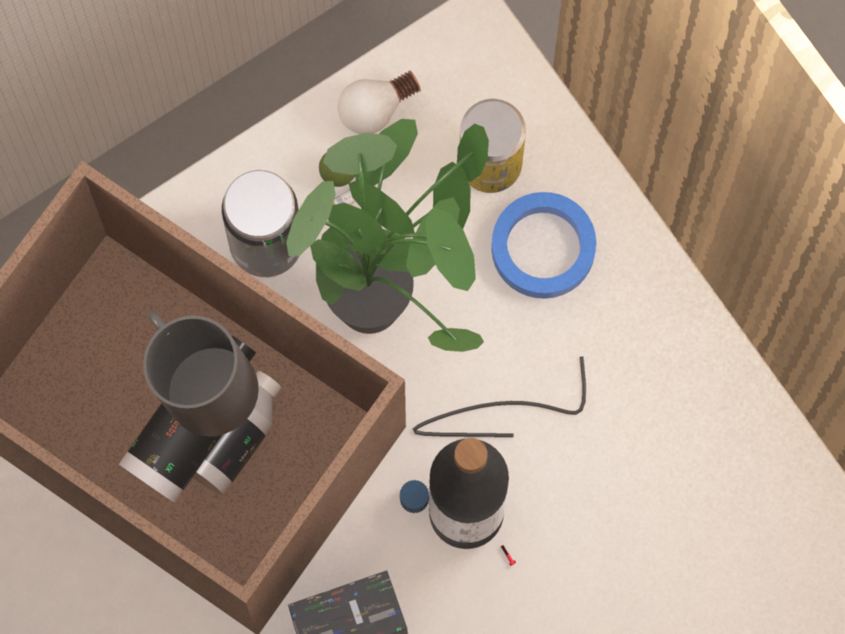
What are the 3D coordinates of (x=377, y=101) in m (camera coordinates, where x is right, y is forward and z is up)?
(-0.047, 3.184, 0.222)

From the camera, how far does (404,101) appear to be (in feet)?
10.632

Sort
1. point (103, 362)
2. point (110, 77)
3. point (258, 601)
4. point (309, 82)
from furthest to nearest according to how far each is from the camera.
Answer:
1. point (309, 82)
2. point (110, 77)
3. point (103, 362)
4. point (258, 601)

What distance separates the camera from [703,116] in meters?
3.316

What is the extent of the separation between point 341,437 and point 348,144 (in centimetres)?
34.4

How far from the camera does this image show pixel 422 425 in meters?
3.154

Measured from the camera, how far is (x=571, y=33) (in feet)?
11.890

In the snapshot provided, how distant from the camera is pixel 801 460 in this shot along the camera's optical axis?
3.150 metres

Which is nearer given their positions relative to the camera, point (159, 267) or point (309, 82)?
point (159, 267)

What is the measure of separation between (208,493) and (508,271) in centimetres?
38.1

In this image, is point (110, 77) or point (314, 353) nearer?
point (314, 353)

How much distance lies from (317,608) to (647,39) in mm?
768

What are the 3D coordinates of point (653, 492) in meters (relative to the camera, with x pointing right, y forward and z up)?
(0.234, 3.142, -0.178)

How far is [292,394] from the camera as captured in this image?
3163 mm

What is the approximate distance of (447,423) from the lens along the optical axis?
3159 millimetres

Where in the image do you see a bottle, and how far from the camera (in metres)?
(467, 493), 2.916 metres

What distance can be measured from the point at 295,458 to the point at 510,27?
1.683 ft

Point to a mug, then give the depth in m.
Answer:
(200, 375), 3.033 m

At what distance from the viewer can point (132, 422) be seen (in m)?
3.156
